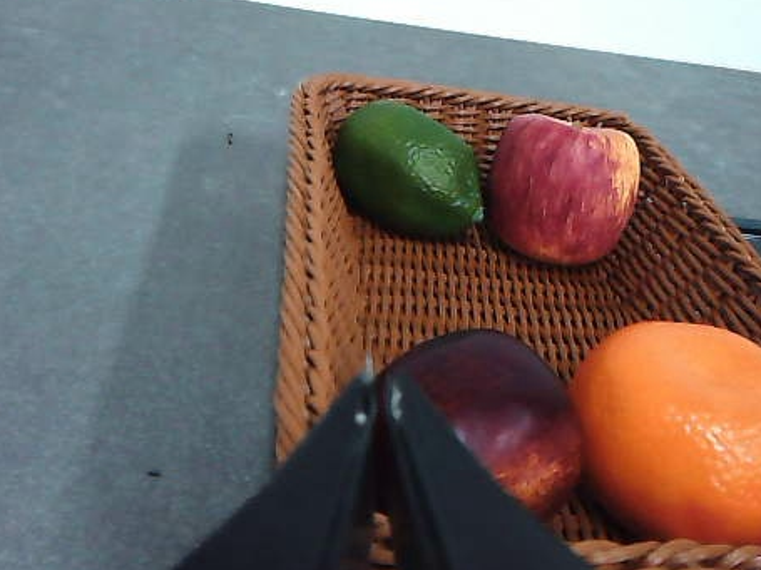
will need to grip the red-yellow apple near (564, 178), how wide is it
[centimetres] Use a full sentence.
Side to side, the width of the red-yellow apple near (564, 178) is about 6.6 cm.
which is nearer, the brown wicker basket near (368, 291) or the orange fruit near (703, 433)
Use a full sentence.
Of the brown wicker basket near (368, 291) and the orange fruit near (703, 433), the lower depth value goes to the orange fruit.
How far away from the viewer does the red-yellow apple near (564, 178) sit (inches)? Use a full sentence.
From the lens, the red-yellow apple near (564, 178) is about 13.4 in away.
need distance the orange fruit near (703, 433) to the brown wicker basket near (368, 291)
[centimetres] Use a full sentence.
Taking depth into account, the orange fruit near (703, 433) and the brown wicker basket near (368, 291) are 15.8 cm apart.
